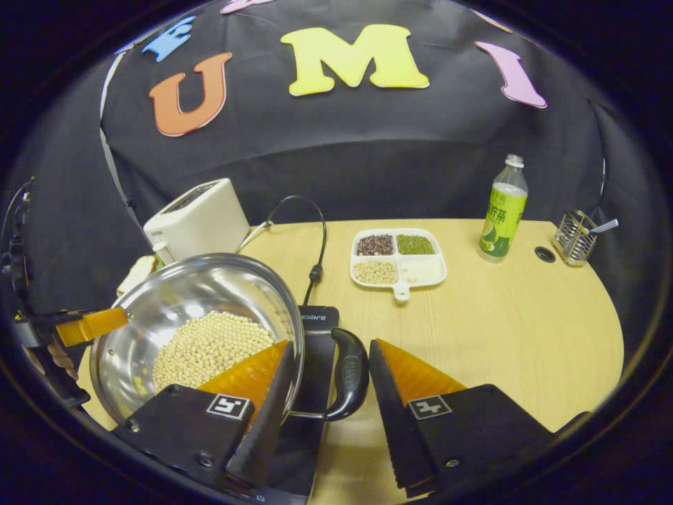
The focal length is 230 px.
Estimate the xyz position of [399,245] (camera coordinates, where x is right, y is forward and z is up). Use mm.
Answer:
(120, 416, 15)

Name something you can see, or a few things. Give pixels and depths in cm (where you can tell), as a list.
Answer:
- toaster (200, 219): 34.4 cm
- cooktop (320, 333): 22.1 cm
- black power cord (316, 274)
- utensil holder (574, 237)
- bottle (502, 210): 29.2 cm

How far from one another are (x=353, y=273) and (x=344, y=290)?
0.038 metres

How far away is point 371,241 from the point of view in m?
0.438

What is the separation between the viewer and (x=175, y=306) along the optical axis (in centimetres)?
22.3

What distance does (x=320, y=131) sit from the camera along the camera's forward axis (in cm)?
50.9

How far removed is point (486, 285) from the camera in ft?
1.038

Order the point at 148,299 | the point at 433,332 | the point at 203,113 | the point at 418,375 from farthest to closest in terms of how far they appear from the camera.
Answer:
the point at 203,113, the point at 433,332, the point at 148,299, the point at 418,375

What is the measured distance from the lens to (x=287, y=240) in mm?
501

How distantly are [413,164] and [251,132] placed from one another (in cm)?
45.1

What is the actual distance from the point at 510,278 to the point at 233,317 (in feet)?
1.436

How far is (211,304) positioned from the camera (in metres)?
0.229

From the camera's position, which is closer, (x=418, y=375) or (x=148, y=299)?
(x=418, y=375)

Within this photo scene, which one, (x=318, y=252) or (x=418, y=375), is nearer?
(x=418, y=375)

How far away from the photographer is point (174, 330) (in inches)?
8.46

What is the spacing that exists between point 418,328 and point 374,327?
6.2cm

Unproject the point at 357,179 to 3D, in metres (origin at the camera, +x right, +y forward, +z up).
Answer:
(0.059, 0.582, 0.225)

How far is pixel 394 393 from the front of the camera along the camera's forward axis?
0.081 metres
